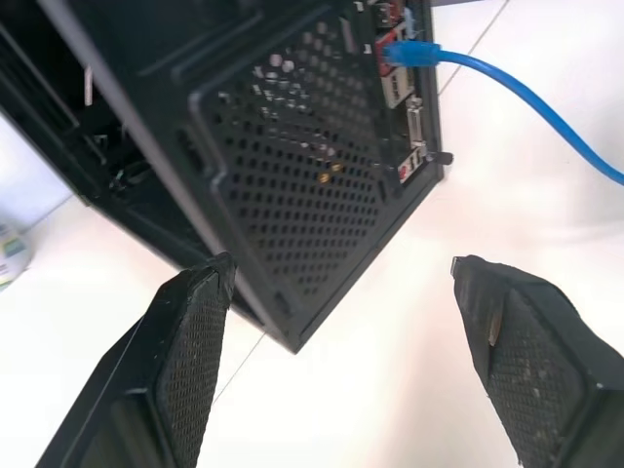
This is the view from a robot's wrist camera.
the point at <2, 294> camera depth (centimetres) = 42
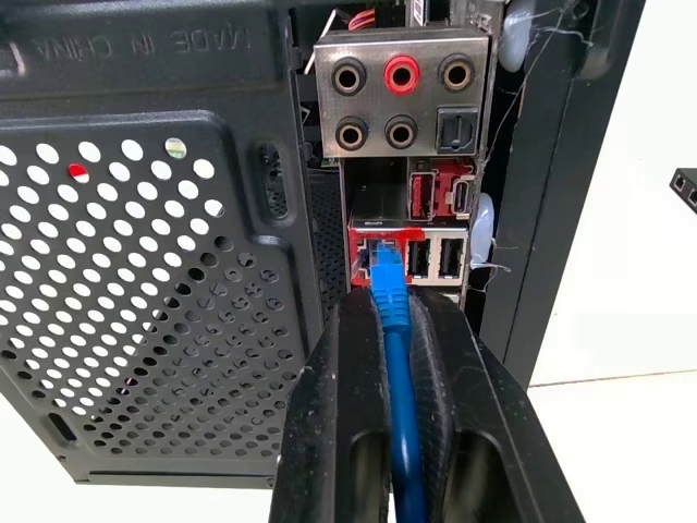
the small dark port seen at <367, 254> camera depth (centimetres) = 12
